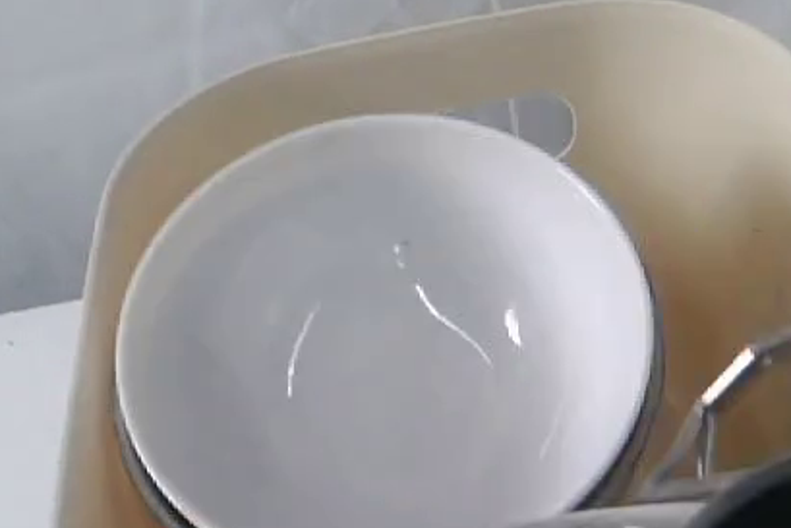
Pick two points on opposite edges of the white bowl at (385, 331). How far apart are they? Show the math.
Actual size ≈ 11.0 cm
Edge pixels: (137, 467), (620, 226)
Size in the image = √((620 - 137)² + (467 - 226)²) = 540 px
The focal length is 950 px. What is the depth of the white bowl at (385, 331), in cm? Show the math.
Depth = focal length · actual size / size in the image = 950 · 11.0 / 540 = 19.4 cm
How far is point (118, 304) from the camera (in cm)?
21.6
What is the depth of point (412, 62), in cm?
26.4
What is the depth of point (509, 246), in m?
0.214
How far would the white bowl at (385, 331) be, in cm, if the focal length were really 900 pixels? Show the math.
Depth = focal length · actual size / size in the image = 900 · 11.0 / 540 = 18.3 cm
